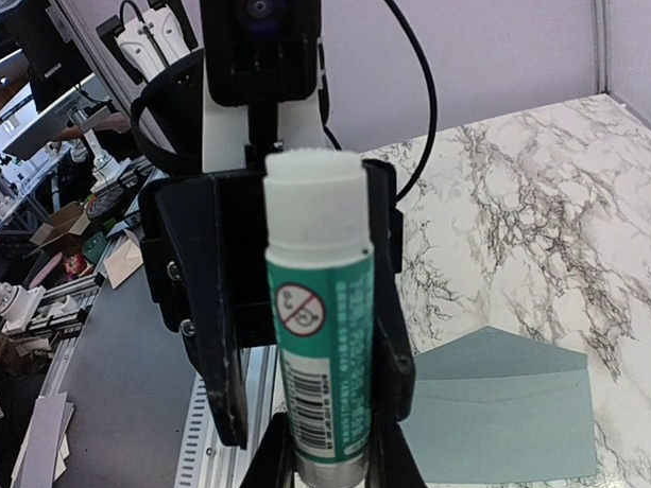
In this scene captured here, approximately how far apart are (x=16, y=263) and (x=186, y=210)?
3.619 metres

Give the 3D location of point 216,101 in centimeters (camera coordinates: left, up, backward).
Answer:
(3.7, 4.9, -11.5)

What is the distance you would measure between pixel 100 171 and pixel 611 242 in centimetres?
155.4

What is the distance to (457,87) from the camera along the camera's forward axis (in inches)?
26.68

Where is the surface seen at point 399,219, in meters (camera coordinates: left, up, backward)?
(-0.030, 0.010, -0.147)

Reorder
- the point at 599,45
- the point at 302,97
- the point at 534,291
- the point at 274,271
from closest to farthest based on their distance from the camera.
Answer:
the point at 274,271
the point at 302,97
the point at 534,291
the point at 599,45

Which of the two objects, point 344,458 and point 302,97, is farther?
point 302,97

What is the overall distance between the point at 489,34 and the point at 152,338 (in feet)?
2.776

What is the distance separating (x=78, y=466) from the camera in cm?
41.6

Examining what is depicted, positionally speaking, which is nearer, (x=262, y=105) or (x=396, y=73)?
(x=262, y=105)

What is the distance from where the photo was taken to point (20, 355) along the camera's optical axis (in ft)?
2.382

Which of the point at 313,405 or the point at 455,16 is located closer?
the point at 313,405

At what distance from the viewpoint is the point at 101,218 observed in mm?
1500

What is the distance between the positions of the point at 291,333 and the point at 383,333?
0.020 m

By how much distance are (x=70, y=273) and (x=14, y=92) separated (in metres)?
2.135

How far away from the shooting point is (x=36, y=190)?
264.5 centimetres

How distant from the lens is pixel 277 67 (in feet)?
0.353

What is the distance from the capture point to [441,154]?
0.633 meters

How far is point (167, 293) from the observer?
13.6 centimetres

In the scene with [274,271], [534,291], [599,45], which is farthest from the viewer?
[599,45]

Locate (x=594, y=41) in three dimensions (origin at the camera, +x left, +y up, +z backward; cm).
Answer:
(-59.3, 44.1, -56.9)

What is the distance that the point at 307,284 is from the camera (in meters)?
0.059

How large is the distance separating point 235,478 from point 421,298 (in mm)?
311
